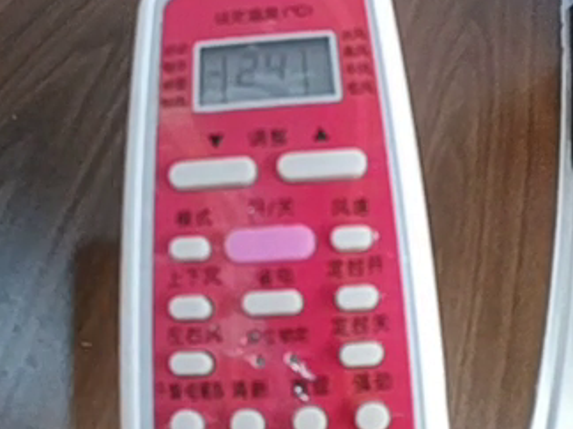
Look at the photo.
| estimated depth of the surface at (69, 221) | 21 centimetres |
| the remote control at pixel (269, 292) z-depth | 9 centimetres |
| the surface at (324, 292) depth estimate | 9 centimetres |
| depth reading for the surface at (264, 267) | 10 centimetres |
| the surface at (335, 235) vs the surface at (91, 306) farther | the surface at (91, 306) |
